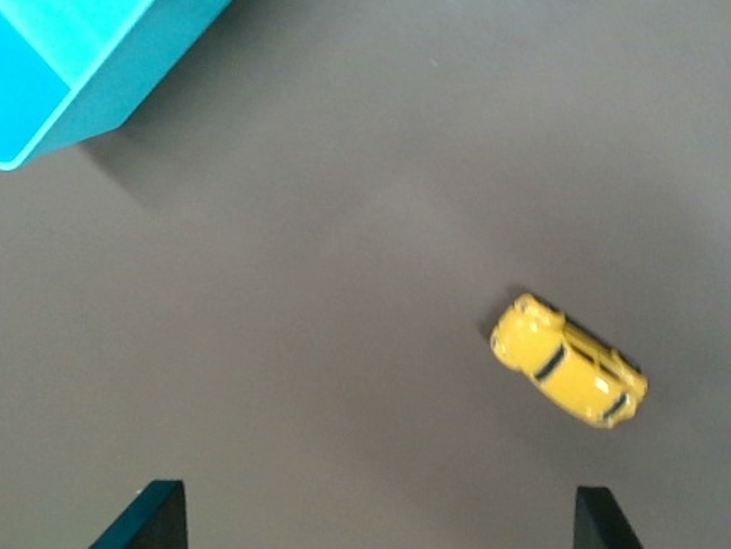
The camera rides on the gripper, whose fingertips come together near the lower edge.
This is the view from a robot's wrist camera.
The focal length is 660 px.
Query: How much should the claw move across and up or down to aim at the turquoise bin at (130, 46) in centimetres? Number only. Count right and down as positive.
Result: -14.2, -16.4
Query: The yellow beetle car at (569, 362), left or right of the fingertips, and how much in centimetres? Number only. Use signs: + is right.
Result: 10.3
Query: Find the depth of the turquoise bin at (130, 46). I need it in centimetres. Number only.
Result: 34.1
